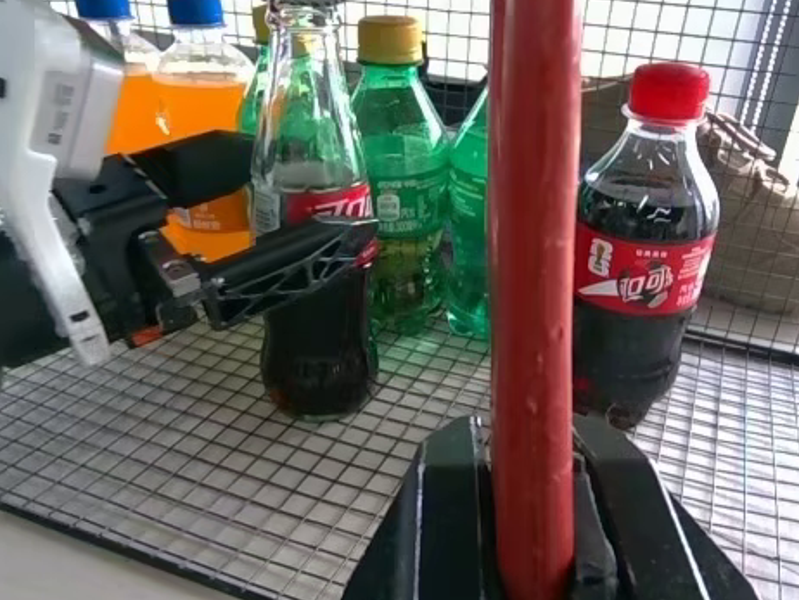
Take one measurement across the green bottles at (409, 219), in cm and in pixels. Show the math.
Real size ≈ 15.0 cm
Endpoints: (391, 18), (419, 330)
Size in the image = √((419 − 391)² + (330 − 18)²) = 313 px
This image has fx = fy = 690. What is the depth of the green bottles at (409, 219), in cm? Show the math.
Distance from the camera = focal length × real size ÷ size in the image = 690 × 15.0 ÷ 313 = 33.1 cm
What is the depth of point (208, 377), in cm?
33.7
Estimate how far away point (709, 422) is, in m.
0.325
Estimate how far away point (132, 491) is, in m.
0.268
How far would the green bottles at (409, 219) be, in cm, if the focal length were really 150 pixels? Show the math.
Distance from the camera = focal length × real size ÷ size in the image = 150 × 15.0 ÷ 313 = 7.2 cm
